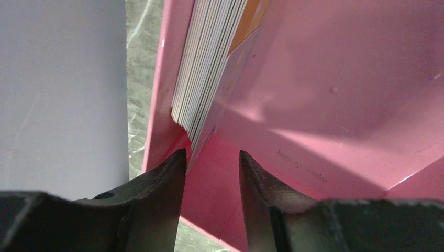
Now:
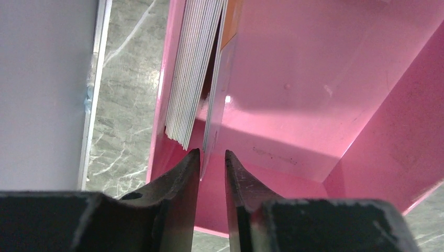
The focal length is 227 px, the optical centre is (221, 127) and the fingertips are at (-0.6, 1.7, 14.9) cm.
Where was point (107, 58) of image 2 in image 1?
[129, 38]
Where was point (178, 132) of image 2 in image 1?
[184, 117]
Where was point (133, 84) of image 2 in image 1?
[152, 64]
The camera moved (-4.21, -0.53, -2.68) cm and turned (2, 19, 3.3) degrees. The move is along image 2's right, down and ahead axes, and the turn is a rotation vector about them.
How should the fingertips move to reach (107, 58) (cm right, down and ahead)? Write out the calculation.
In image 1: (129, 38)
Lens distortion: small
Without the rotation = (129, 38) rotated by (-2, -19, -3.3) degrees = (19, 37)
Disparity in x = 19 - 107 = -88 px
Pixels from centre = 19 - 221 = -202 px
Depth = (focal length * move right - pixels from centre * move ahead) / disparity = (227 * (-4.21) - (-202) * (-2.68)) / (-88) = (-955.67 - 541.36) / (-88) = -1497.03 / (-88) = 17.0 cm
Right of the camera = (x - centre x) * depth / focal length = (107 - 221) * 17.0 / 227 = -8.5 cm
Down from the camera = (y - centre y) * depth / focal length = (58 - 127) * 17.0 / 227 = -5.2 cm
From the fingertips = (right, down, depth) - fingertips = (-8.5, -5.2, 17.0) - (-0.6, 1.7, 14.9) = (-7.9, -6.9, 2.1) cm
Would closing now pinch that exact spot? no
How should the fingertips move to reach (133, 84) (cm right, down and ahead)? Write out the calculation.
In image 1: (152, 64)
Lens distortion: small
Without the rotation = (152, 64) rotated by (-2, -19, -3.3) degrees = (54, 69)
Disparity in x = 54 - 133 = -79 px
Pixels from centre = 54 - 221 = -167 px
Depth = (focal length * move right - pixels from centre * move ahead) / disparity = (227 * (-4.21) - (-167) * (-2.68)) / (-79) = (-955.67 - 447.56) / (-79) = -1403.23 / (-79) = 17.8 cm
Right of the camera = (x - centre x) * depth / focal length = (133 - 221) * 17.8 / 227 = -6.9 cm
Down from the camera = (y - centre y) * depth / focal length = (84 - 127) * 17.8 / 227 = -3.4 cm
From the fingertips = (right, down, depth) - fingertips = (-6.9, -3.4, 17.8) - (-0.6, 1.7, 14.9) = (-6.3, -5.1, 2.9) cm
Would closing now pinch that exact spot? no
